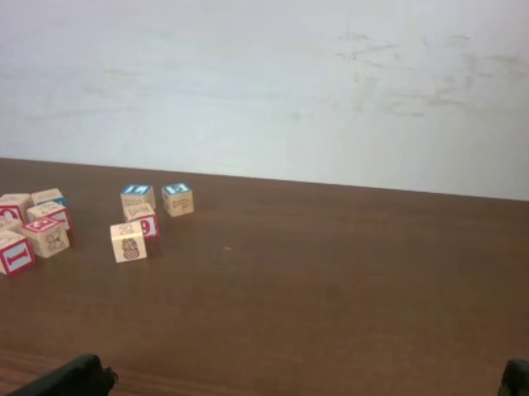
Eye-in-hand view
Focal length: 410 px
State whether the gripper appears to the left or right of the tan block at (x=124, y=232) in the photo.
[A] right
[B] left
[A]
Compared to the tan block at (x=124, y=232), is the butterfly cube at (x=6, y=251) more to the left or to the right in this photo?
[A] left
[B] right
[A]
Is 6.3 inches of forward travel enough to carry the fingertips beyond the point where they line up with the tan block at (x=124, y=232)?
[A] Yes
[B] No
[B]
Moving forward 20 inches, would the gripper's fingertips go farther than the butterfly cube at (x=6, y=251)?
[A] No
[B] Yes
[B]
